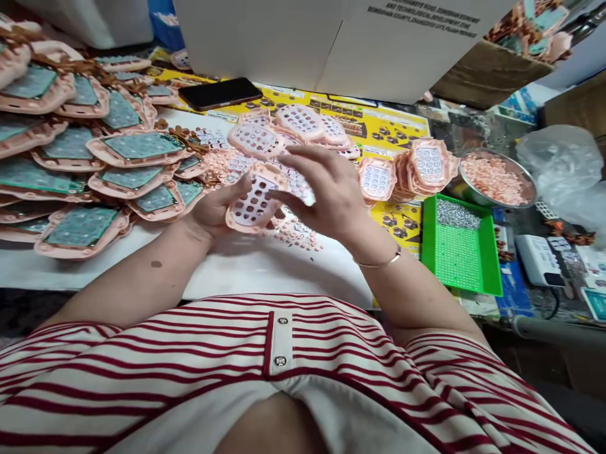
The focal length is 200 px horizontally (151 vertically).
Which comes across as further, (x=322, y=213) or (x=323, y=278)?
(x=323, y=278)

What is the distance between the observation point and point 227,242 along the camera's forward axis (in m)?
0.312

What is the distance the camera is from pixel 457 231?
0.457 metres

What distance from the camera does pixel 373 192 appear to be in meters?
0.374

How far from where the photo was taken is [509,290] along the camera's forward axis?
0.460 metres

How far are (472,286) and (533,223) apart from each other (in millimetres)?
374

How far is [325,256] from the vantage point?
0.358m

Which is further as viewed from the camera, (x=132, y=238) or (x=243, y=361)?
(x=132, y=238)

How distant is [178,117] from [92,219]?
1.001 ft

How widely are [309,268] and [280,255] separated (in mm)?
57

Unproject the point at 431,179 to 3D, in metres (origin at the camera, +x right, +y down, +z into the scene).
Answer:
(0.226, -0.111, 0.375)

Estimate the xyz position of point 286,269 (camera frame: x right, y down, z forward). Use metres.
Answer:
(-0.028, 0.093, 0.333)

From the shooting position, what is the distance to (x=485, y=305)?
0.427 meters

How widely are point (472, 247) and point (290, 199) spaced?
459 mm

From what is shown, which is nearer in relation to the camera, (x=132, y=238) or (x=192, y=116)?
(x=132, y=238)

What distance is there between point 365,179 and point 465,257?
0.302m

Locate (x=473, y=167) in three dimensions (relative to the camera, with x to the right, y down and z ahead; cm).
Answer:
(39.9, -18.4, 50.3)

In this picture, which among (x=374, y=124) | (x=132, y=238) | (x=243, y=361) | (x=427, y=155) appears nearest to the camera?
(x=243, y=361)

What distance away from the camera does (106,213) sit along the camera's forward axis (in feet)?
0.837

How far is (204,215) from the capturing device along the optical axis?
0.746ft

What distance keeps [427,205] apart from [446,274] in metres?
0.189

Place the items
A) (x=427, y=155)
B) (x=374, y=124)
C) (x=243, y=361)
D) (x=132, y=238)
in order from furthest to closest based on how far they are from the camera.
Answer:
(x=374, y=124) > (x=427, y=155) > (x=132, y=238) > (x=243, y=361)

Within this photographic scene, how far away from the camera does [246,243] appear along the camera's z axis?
12.89 inches
